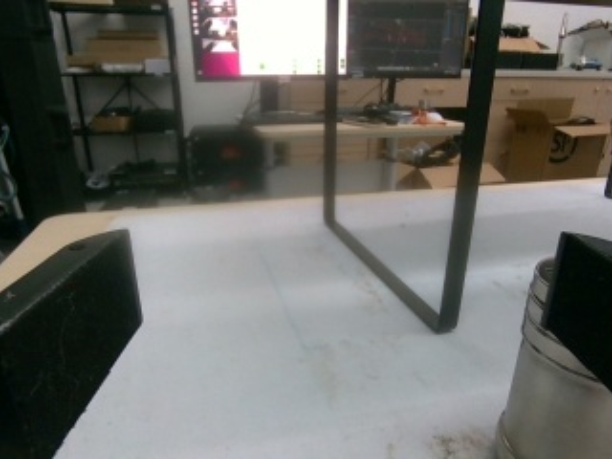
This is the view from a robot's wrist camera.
How much more depth does pixel (x=584, y=176) have than pixel (x=444, y=320) in meters?
2.39 m
the depth at pixel (x=607, y=41) in meters?
3.03 m
Could you estimate how far pixel (x=559, y=43) is from the camera in meters?
3.02 m
Would you say pixel (x=255, y=48) or pixel (x=547, y=48) is farther from the camera?
pixel (x=547, y=48)
